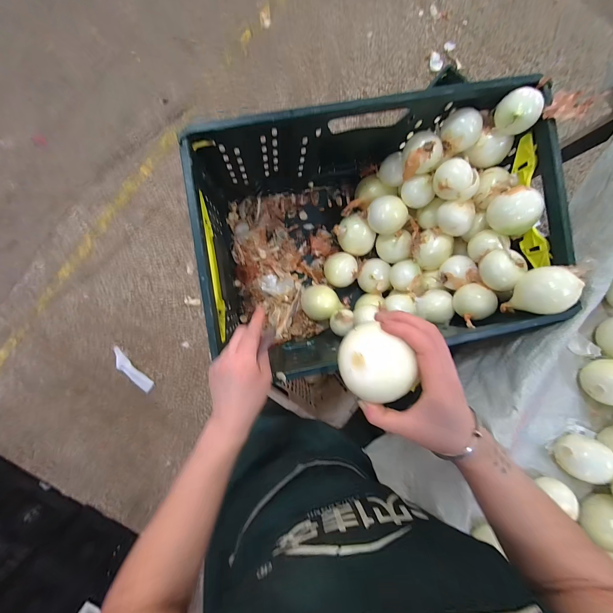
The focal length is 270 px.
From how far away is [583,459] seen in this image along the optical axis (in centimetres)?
42.6

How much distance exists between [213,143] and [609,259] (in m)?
0.668

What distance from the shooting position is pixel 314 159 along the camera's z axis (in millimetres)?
572

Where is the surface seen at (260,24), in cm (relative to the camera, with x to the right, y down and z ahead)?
(-21.3, -131.0, 124.9)

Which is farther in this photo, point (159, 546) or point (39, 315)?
point (39, 315)

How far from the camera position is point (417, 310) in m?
0.577

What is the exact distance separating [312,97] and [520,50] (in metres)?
1.025

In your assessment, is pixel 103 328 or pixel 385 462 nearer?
pixel 385 462

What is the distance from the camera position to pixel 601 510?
433 millimetres

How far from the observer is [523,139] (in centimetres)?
47.9

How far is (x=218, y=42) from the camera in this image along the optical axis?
124.1cm

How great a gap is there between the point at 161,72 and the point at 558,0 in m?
1.909

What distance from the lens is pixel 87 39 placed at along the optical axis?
1.215m

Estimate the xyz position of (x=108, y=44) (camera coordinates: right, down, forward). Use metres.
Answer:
(-0.896, -1.190, 1.217)

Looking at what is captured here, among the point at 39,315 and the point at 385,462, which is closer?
the point at 385,462

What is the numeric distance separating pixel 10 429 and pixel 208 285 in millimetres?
1505

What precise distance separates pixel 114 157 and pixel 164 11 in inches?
27.16

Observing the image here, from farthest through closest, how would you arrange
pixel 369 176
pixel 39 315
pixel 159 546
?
pixel 39 315 > pixel 369 176 > pixel 159 546

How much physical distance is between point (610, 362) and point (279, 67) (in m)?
1.592

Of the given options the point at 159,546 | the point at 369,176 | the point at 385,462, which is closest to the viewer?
the point at 159,546

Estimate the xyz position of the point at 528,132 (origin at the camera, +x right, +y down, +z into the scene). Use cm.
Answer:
(38.8, -30.3, 46.9)

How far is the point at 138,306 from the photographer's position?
1.218 metres

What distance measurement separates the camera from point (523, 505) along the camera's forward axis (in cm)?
25.8
